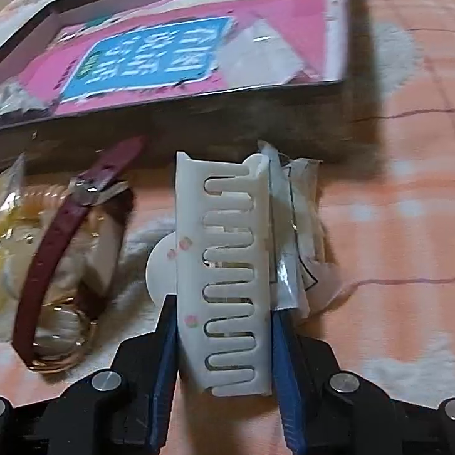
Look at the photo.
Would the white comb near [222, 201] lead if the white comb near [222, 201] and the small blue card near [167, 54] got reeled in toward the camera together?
Yes

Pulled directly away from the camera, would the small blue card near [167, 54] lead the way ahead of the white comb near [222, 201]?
Yes

